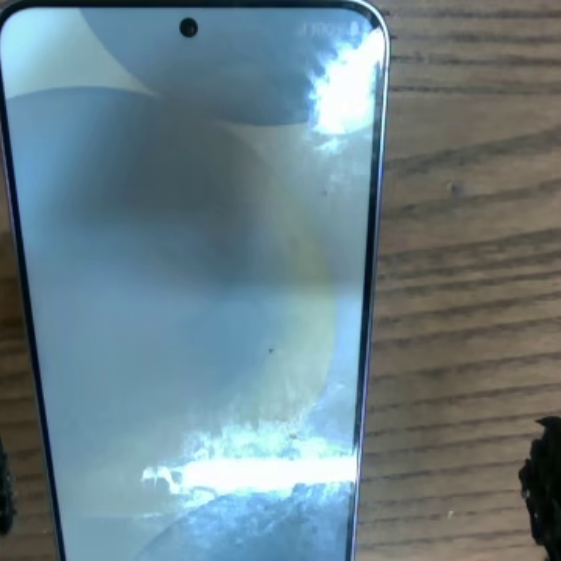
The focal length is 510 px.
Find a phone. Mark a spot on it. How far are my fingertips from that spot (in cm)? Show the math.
Where the fingertips would meet: at (248, 460), depth ≈ 9.5 cm
Phone: at (192, 109), depth ≈ 9.9 cm
Forward = object depth − fingertip depth = 9.9 − 9.5 = 0.4 cm
Right of the fingertips ≈ -1.1 cm
Down from the fingertips ≈ -6.7 cm
Distance = √(forward² + right² + down²) = √(0.4² + (-1.1)² + (-6.7)²) = 6.8 cm
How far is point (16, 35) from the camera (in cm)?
9.5
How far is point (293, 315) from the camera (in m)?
0.112
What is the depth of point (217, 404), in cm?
11.7
